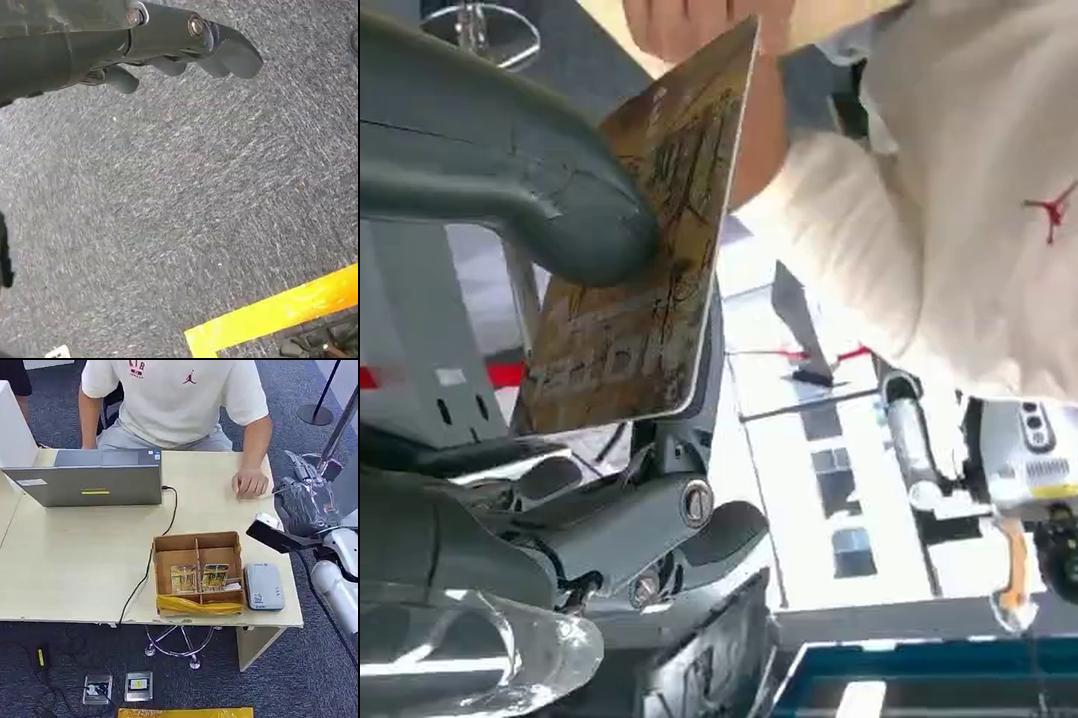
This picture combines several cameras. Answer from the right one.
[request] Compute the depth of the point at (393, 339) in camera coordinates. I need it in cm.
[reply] 103.1 cm
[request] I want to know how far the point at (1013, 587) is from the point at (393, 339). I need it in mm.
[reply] 1566 mm
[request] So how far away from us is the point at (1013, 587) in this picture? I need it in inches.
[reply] 67.6 in
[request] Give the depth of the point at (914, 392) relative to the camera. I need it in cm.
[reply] 185.5 cm
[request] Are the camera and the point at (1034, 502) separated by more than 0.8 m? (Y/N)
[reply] Y
